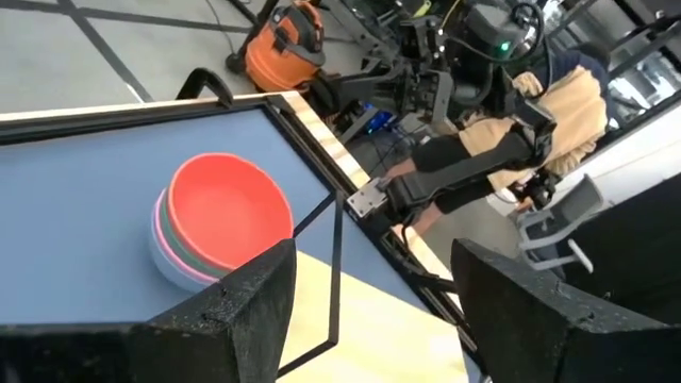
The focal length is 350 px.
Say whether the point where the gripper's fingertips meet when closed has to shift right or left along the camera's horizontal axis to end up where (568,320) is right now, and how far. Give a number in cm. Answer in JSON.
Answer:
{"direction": "right", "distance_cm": 2.9}

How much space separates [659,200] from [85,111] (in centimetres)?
387.2

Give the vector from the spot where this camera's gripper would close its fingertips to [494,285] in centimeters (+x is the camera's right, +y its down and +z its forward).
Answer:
(2.5, 0.2, -2.9)

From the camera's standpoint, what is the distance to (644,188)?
9.837 ft

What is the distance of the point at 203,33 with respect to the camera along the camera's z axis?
2145mm

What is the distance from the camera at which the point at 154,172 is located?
1.584ft

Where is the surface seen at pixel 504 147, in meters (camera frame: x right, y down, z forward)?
(0.308, -0.091, 0.657)

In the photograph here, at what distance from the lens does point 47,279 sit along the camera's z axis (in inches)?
12.85

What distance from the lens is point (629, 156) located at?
10.004 feet

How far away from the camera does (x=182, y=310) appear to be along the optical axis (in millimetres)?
63

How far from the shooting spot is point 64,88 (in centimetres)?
125.2

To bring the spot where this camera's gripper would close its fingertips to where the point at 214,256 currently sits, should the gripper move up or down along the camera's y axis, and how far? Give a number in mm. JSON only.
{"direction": "down", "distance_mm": 47}

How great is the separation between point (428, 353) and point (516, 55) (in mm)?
481

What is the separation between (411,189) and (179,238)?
1.508 feet

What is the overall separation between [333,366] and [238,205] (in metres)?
0.242

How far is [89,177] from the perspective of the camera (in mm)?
416

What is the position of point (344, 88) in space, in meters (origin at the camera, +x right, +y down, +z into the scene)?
(0.000, -0.122, 0.396)

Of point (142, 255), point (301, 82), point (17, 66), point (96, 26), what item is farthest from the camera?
point (301, 82)

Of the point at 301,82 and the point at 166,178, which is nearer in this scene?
the point at 166,178

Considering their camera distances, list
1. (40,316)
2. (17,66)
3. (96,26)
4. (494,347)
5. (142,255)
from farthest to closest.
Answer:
(96,26) > (17,66) > (142,255) > (40,316) > (494,347)

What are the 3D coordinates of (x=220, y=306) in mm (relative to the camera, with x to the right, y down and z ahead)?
(-23, 21, 64)

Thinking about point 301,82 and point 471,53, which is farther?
point 301,82

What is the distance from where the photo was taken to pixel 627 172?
3062 mm

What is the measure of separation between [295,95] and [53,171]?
1.970ft

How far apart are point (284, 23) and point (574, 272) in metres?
3.095

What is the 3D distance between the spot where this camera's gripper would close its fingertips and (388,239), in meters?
0.665

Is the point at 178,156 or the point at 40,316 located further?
the point at 178,156
